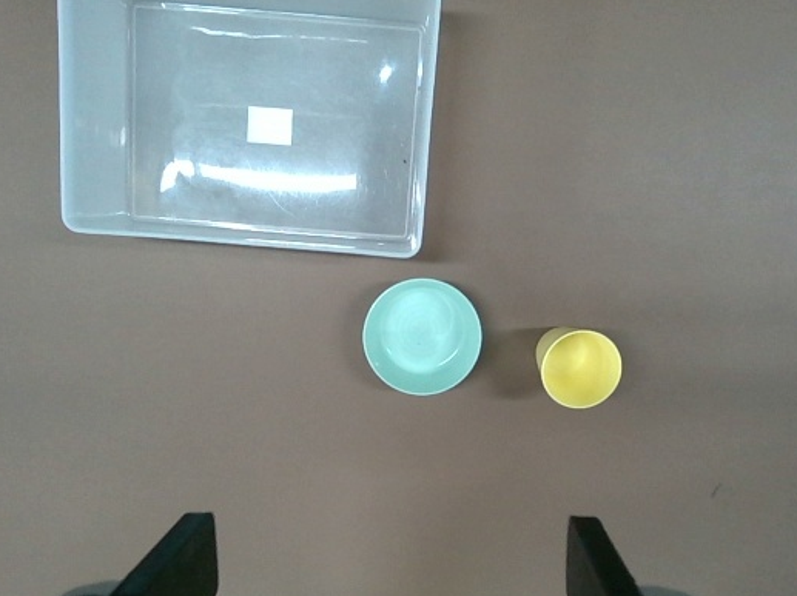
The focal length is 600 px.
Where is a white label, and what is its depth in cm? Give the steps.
Location: (272, 123)
Edges: (249, 124), (292, 127)
Apparent size = √((292 - 249)² + (127 - 124)²) = 43 px
Real size ≈ 4.4 cm
Distance from the camera = focal length · real size / apparent size = 600 · 4.4 / 43 = 61.4 cm
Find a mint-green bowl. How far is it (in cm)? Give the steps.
Location: (421, 331)
Edges: (363, 337), (480, 337)
Apparent size = 480 - 363 = 117 px
Real size ≈ 12.3 cm
Distance from the camera = focal length · real size / apparent size = 600 · 12.3 / 117 = 63.1 cm
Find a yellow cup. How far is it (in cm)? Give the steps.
Location: (580, 362)
Edges: (540, 368), (620, 368)
Apparent size = 620 - 540 = 80 px
Real size ≈ 7.6 cm
Distance from the camera = focal length · real size / apparent size = 600 · 7.6 / 80 = 57.0 cm
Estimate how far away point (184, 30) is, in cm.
59.1
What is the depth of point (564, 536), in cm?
68.5
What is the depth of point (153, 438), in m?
0.659
